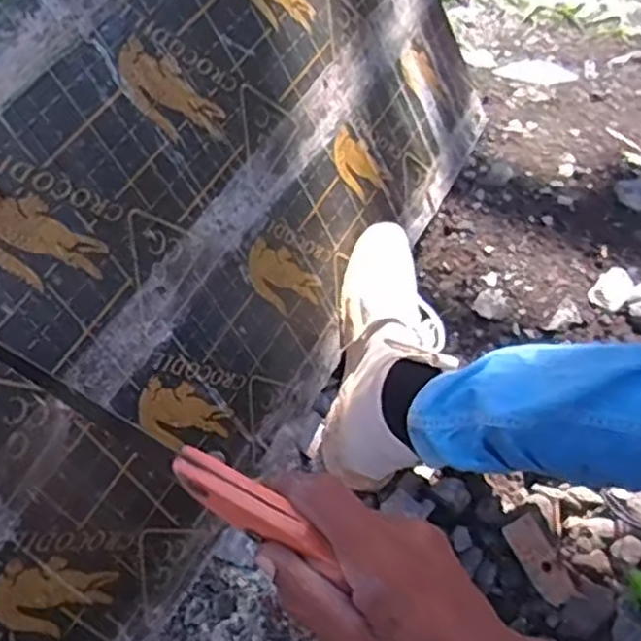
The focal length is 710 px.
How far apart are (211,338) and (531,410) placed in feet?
0.905

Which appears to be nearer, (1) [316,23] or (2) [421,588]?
(2) [421,588]

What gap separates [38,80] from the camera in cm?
48.0

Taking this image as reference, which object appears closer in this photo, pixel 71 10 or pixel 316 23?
pixel 71 10

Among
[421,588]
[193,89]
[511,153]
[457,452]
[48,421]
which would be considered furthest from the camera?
[511,153]

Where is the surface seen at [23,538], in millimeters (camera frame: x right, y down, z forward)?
(-211, 155, 484)

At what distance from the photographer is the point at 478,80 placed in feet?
3.683

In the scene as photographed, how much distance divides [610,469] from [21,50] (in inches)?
20.90

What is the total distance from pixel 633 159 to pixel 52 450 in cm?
86.6

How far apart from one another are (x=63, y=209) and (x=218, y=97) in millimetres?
183

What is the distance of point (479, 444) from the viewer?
64.3 cm

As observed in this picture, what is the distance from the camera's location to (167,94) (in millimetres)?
567

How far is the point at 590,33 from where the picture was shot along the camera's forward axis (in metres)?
1.259

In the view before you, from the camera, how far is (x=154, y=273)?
0.557m

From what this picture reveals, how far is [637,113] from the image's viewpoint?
107.9cm

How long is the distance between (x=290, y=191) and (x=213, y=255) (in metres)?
0.124

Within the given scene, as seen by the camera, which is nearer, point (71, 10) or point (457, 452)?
point (71, 10)

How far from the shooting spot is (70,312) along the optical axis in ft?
1.636

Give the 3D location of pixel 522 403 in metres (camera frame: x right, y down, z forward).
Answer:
(0.169, 0.071, 0.603)

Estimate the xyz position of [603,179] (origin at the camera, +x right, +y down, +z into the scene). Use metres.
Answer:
(0.373, -0.185, 0.973)

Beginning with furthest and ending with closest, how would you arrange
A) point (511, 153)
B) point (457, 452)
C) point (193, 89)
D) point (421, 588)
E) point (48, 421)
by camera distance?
point (511, 153)
point (457, 452)
point (193, 89)
point (48, 421)
point (421, 588)

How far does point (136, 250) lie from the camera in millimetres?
540

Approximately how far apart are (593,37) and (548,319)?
25.51 inches
